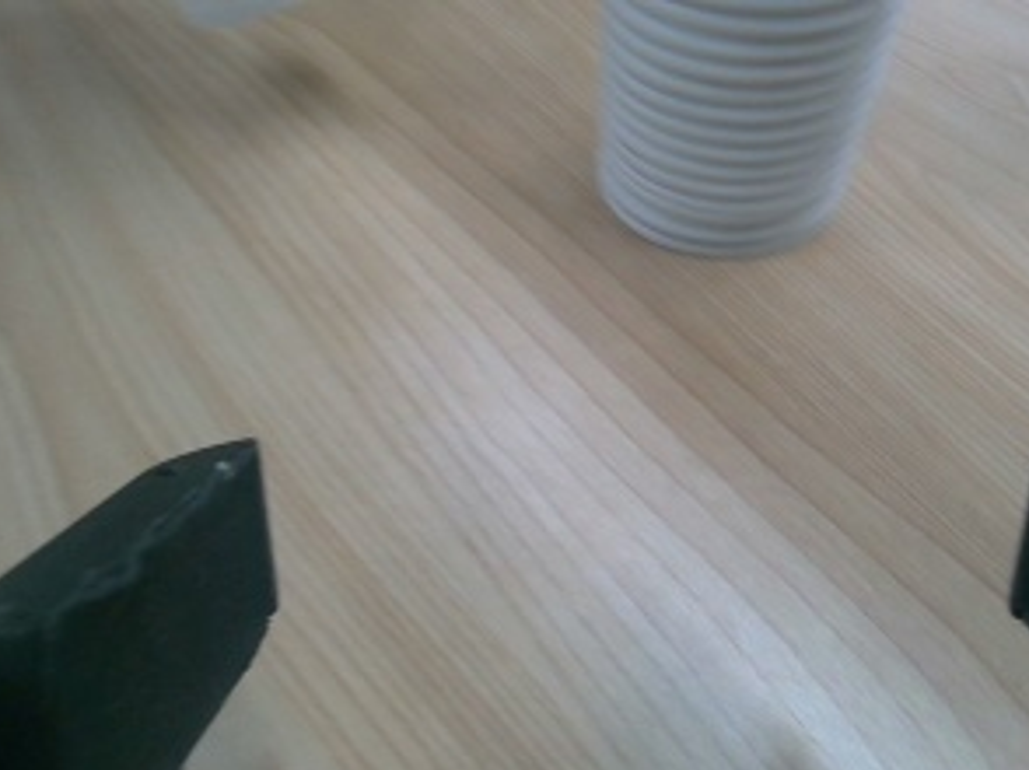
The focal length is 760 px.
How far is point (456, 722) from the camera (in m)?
0.146
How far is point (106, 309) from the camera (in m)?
0.208
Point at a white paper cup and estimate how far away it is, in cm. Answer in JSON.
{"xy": [740, 78], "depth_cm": 16.6}
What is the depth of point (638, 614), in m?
0.156
